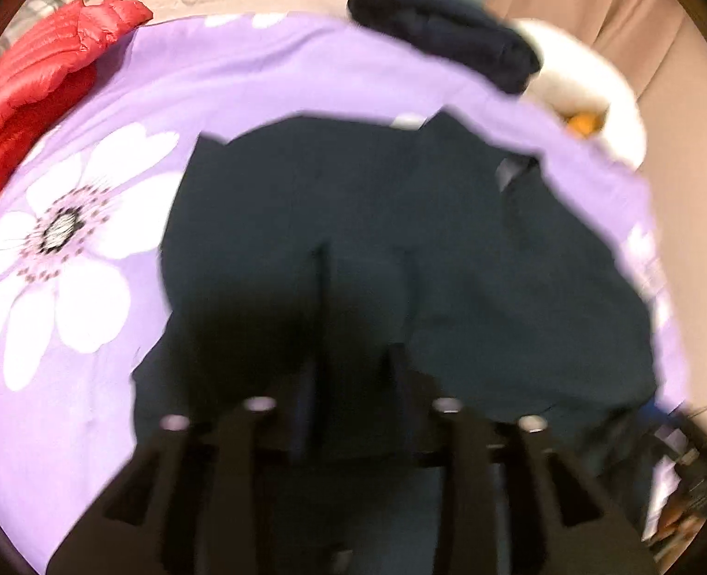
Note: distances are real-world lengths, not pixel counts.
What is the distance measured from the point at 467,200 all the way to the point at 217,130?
0.789 feet

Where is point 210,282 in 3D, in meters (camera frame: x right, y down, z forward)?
(-0.067, -0.002, 0.122)

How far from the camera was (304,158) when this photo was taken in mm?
194

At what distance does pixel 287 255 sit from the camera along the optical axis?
136 millimetres

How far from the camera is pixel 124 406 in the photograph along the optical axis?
0.108m

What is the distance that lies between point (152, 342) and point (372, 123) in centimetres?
25.9

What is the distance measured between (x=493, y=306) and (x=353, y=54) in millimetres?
351

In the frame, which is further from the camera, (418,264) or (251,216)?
(418,264)

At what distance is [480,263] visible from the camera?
0.201m

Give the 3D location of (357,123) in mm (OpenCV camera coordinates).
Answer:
(4, -153, 236)

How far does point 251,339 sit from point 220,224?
0.066 metres

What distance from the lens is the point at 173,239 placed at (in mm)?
130

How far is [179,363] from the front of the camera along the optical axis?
10.7cm

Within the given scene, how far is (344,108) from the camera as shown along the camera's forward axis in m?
0.277

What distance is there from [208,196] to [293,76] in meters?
0.242

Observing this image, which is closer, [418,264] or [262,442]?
[262,442]

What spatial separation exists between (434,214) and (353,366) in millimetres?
142

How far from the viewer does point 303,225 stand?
5.96 inches

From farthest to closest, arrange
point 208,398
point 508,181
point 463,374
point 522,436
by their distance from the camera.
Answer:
1. point 508,181
2. point 463,374
3. point 208,398
4. point 522,436

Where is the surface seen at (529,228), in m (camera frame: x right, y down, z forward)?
(0.185, -0.061, 0.254)

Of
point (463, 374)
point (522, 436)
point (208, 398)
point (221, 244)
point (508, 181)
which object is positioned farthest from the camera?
point (508, 181)

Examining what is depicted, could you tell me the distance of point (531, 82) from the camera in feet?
1.261

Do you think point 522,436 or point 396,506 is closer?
point 522,436
